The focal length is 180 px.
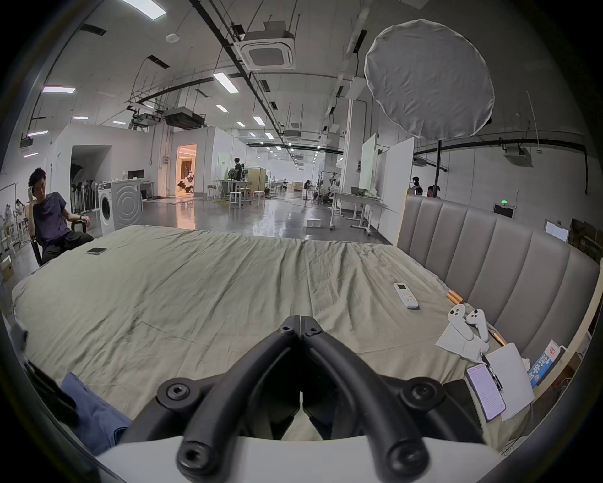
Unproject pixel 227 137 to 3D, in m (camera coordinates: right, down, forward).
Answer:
(-3.200, -4.475, 6.392)

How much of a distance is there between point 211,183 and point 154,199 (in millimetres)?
2487

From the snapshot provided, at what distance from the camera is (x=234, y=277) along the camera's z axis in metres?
0.554

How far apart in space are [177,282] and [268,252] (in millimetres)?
418

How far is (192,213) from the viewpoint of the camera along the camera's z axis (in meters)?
3.909

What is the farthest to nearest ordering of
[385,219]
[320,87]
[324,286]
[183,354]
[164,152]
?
[164,152] → [320,87] → [385,219] → [324,286] → [183,354]

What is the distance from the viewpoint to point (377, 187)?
366.3 centimetres

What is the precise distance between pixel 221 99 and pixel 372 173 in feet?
21.540

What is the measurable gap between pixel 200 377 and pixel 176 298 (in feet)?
0.851

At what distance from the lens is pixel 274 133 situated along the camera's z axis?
6.736 metres

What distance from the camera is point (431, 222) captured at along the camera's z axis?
72.3 cm

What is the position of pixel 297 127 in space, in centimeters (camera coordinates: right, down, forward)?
(-17.0, -502.4, 681.8)

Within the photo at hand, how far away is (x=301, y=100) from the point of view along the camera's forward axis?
19.125 feet

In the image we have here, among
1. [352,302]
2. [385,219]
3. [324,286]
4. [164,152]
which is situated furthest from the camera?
[164,152]

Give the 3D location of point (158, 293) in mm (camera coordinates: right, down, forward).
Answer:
(-415, 151, 392)

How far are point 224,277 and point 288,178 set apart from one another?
693.0cm

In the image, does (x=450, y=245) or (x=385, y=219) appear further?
(x=385, y=219)

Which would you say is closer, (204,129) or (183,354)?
(183,354)

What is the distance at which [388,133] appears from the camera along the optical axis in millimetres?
5490

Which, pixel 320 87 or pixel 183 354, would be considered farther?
pixel 320 87

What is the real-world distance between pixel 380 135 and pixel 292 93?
3.824 metres

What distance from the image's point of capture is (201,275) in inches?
21.06

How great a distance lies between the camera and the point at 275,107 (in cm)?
629.7
